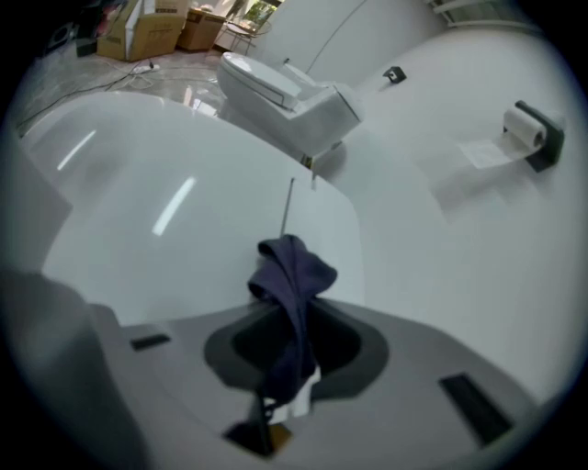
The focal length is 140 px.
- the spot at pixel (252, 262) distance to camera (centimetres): 14.2
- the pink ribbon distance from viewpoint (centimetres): no pink ribbon in this image
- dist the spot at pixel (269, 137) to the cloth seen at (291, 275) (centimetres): 77.6
